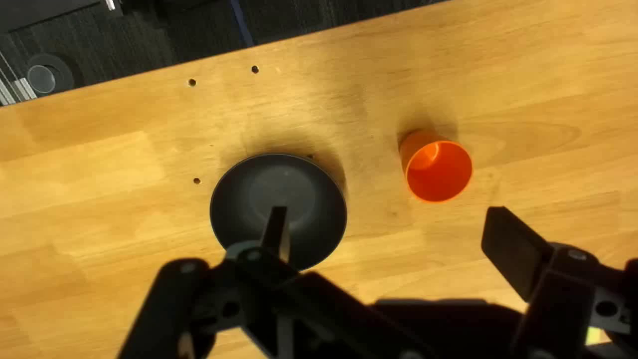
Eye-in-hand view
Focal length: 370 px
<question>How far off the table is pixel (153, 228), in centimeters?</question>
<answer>roughly 0.0 centimeters</answer>
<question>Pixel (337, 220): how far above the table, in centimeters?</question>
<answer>roughly 3.6 centimeters</answer>
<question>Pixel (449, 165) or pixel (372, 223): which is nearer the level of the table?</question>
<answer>pixel (372, 223)</answer>
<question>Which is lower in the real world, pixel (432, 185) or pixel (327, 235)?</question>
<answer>pixel (327, 235)</answer>
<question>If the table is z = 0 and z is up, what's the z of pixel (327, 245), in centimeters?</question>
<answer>roughly 4.4 centimeters</answer>
